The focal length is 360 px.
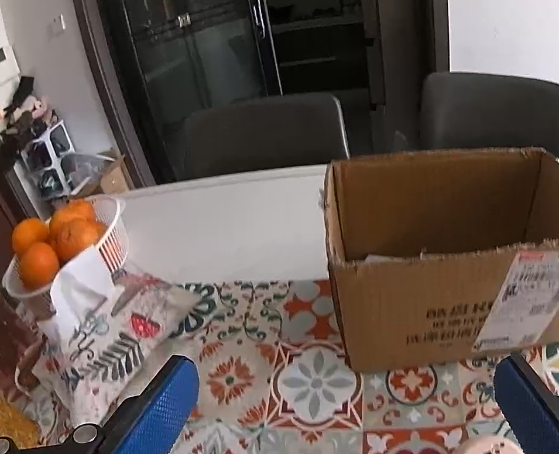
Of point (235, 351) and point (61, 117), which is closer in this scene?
point (235, 351)

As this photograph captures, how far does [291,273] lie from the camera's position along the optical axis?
46.2 centimetres

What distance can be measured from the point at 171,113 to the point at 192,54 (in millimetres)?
330

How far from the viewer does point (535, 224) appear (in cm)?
33.3

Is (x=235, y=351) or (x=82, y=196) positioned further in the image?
(x=82, y=196)

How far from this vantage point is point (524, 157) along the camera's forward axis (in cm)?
30.5

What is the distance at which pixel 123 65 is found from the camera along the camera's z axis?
154.1 centimetres

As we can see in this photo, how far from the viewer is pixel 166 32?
4.709ft

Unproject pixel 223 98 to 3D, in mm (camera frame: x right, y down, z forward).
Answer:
(-278, -603, 1617)

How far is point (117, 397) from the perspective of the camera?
1.189ft

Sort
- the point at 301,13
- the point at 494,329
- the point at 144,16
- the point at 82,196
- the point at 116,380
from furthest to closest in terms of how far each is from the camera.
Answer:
1. the point at 301,13
2. the point at 82,196
3. the point at 144,16
4. the point at 116,380
5. the point at 494,329

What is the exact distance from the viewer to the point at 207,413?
0.325m

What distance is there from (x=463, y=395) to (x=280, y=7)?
11.595 ft

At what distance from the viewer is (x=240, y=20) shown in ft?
4.458

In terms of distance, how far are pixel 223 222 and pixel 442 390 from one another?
425mm

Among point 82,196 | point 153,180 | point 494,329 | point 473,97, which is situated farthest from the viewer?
point 153,180

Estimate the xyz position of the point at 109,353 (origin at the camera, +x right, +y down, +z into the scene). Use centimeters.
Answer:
(-19.5, 13.3, 35.4)

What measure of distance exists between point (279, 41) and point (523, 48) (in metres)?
2.381

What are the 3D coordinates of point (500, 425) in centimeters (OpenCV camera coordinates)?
(18.9, 17.5, 23.8)

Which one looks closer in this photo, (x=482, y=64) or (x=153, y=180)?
(x=482, y=64)

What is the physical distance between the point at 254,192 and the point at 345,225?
0.292 metres

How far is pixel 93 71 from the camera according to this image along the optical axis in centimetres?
147.3

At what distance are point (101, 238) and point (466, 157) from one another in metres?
0.500
